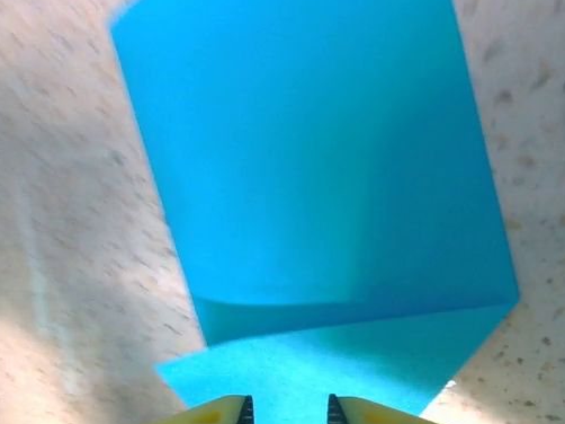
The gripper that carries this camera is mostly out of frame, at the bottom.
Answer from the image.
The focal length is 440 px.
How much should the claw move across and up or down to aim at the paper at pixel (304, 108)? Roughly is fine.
0 cm right, 6 cm up
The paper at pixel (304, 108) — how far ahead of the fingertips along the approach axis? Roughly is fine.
roughly 4 cm
